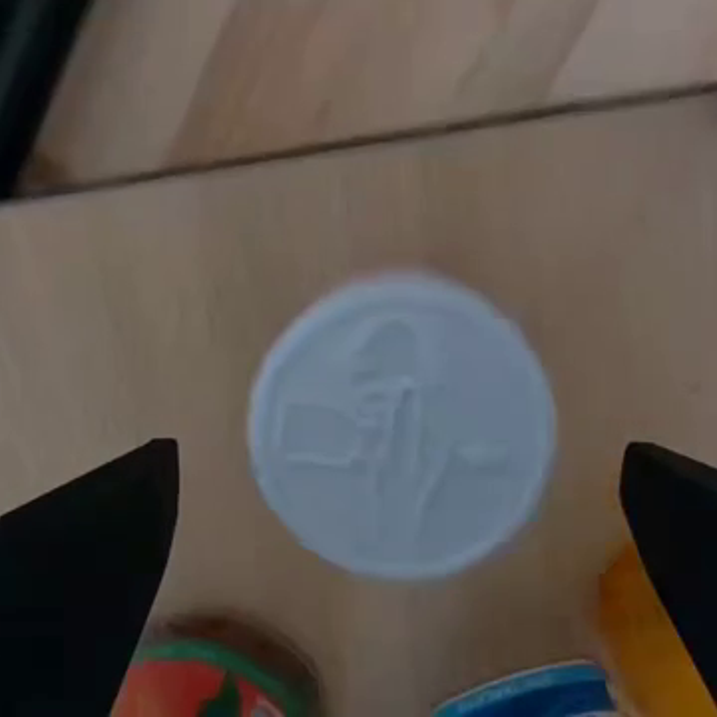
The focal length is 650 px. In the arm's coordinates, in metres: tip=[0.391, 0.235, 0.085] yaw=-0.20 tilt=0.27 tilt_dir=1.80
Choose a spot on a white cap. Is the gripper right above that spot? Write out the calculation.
White cap: at (401, 405)
Where the gripper would land: (414, 475)
Error right in the picture ≈ -0.001 m
Error up in the picture ≈ 0.017 m
Picture right, in the arm's axes = (cos(yaw), sin(yaw)) = (cos(-0.20), sin(-0.20)) = (0.980, -0.199)
Picture up, in the arm's axes = (-sin(yaw), cos(yaw)) = (0.199, 0.980)
Move = error right * picture right + error up * picture up = -0.001 * (0.980, -0.199) + 0.017 * (0.199, 0.980) = (0.002, 0.017) m
Target = tip + move = (0.391, 0.235) + (0.002, 0.017) = (0.393, 0.252) m
Distance to move = sqrt(0.002^2 + 0.017^2) = 0.017 m
Lined up (within 0.02 m)? 0.017 < 0.02, so yes
